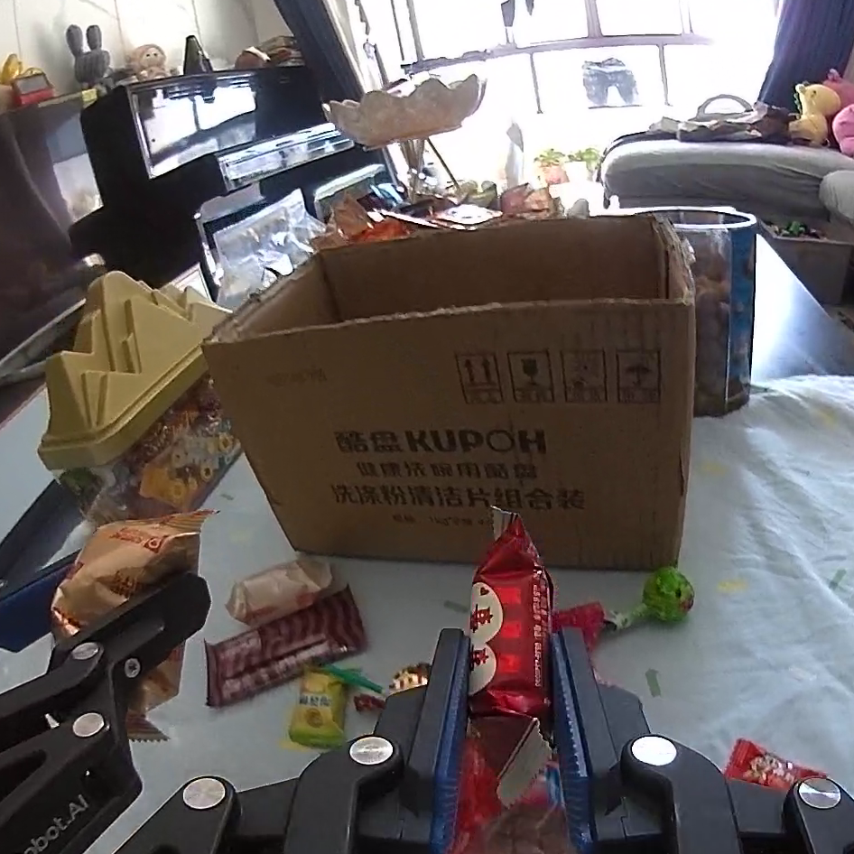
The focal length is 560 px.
Would it be a mistake to say the shiny red wrapper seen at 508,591 is bigger than the box seen at 403,388?
Answer: yes
Which one would leave less free room on a small plate if set down on it, the box seen at 403,388 or the shiny red wrapper?
Answer: the box
